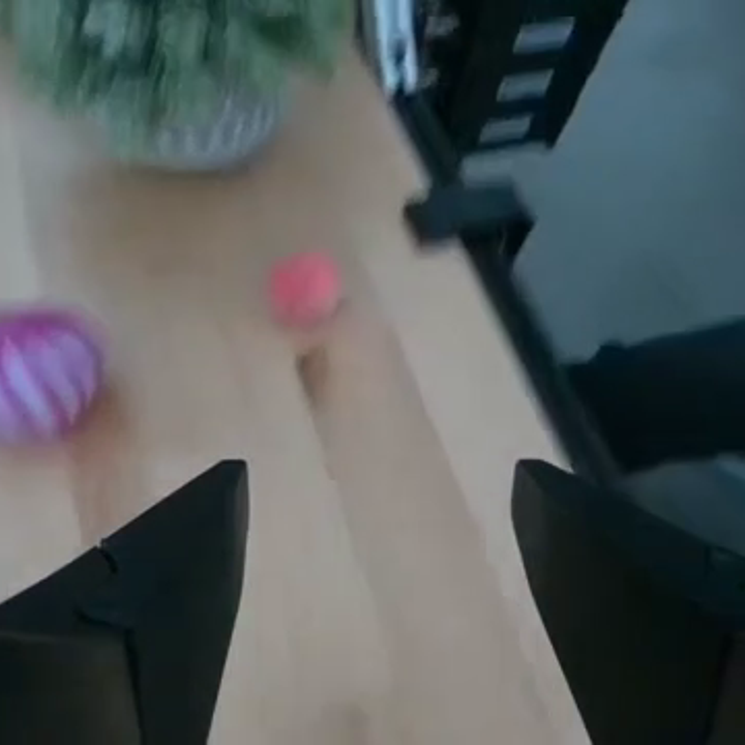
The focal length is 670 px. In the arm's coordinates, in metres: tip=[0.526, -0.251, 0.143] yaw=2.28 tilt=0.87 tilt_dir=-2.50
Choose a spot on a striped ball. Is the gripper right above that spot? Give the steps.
Striped ball: pixel (23, 377)
Going straight down, the gripper lands at: (328, 635)
Error right in the image ≈ -0.101 m
Error up in the image ≈ 0.070 m
Image right, in the arm's axes = (cos(yaw), sin(yaw)) = (cos(2.28), sin(2.28)) = (-0.651, 0.759)
Image up, in the arm's axes = (-sin(yaw), cos(yaw)) = (-0.759, -0.651)
Move = error right × image right + error up × image up = -0.101 × (-0.651, 0.759) + 0.070 × (-0.759, -0.651) = (0.013, -0.122) m
Goal = tip + move = (0.526, -0.251) + (0.013, -0.122) = (0.539, -0.373) m
Length of the move = √(0.013² + (-0.122)²) = 0.123 m
Lined up (within 0.02 m)? 0.123 ≥ 0.02, so no
